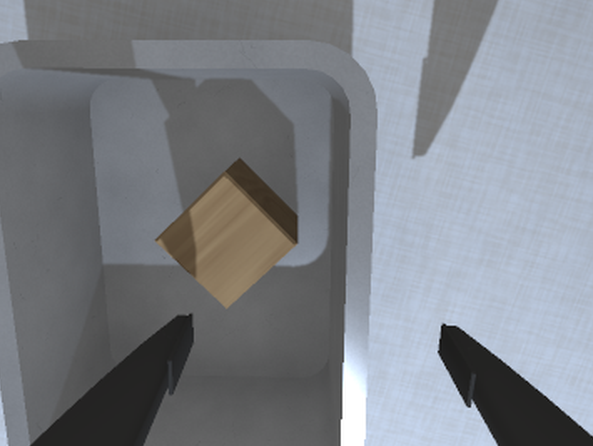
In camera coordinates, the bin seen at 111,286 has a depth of 7in.
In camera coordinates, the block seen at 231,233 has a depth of 5in.
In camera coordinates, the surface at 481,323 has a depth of 8in.
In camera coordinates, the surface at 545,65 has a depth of 6in.
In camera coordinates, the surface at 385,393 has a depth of 8in.
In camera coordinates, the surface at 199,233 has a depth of 5in.
